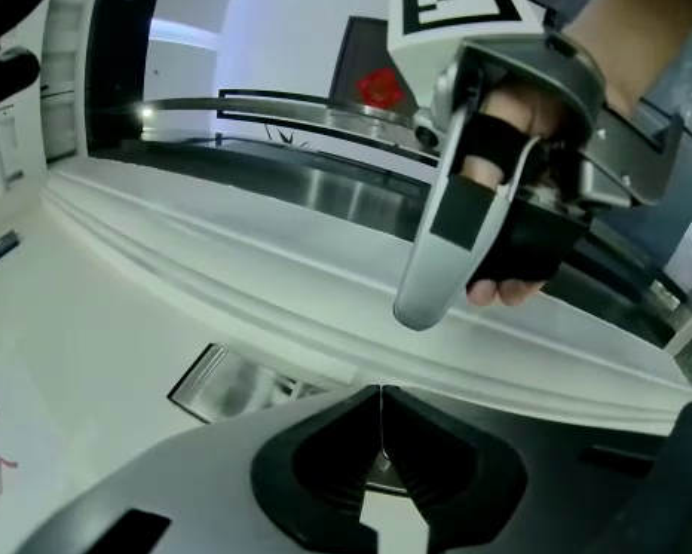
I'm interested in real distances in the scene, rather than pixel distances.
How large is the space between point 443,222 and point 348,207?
1.156ft

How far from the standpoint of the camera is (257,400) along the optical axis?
0.551ft

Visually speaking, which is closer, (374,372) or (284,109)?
(374,372)

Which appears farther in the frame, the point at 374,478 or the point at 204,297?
the point at 204,297

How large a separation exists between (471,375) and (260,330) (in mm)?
208

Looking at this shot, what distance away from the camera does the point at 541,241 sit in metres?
0.111

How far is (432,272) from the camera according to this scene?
110 mm

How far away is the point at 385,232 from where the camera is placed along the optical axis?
0.427m

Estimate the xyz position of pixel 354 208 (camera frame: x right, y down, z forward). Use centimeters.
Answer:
(1.5, -13.5, 43.1)

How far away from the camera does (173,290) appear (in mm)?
217

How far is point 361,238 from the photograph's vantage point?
0.402 metres

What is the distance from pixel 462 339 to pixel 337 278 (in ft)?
0.501

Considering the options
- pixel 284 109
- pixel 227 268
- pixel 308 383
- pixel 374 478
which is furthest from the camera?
pixel 284 109

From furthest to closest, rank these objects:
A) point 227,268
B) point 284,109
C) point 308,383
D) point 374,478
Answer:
1. point 284,109
2. point 227,268
3. point 308,383
4. point 374,478

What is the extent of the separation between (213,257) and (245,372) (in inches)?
5.54

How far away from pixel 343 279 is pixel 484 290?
15.4 cm

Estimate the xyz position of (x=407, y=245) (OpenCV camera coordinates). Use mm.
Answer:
(116, -60, 412)

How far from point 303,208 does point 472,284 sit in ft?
1.257

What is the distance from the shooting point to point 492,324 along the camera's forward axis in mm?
229

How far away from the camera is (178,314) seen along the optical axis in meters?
0.221

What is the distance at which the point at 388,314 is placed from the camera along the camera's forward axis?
228mm

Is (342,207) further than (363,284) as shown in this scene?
Yes

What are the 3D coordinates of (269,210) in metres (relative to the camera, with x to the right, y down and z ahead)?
(-0.149, -0.129, 0.421)
